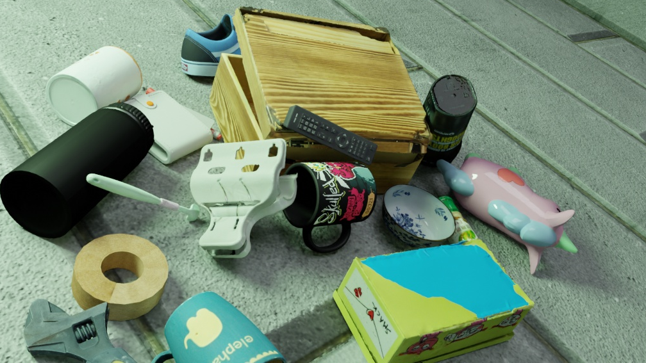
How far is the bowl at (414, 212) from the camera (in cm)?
85.3
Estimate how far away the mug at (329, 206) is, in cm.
76.8
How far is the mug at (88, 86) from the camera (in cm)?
81.8
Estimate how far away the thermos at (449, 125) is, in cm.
96.3
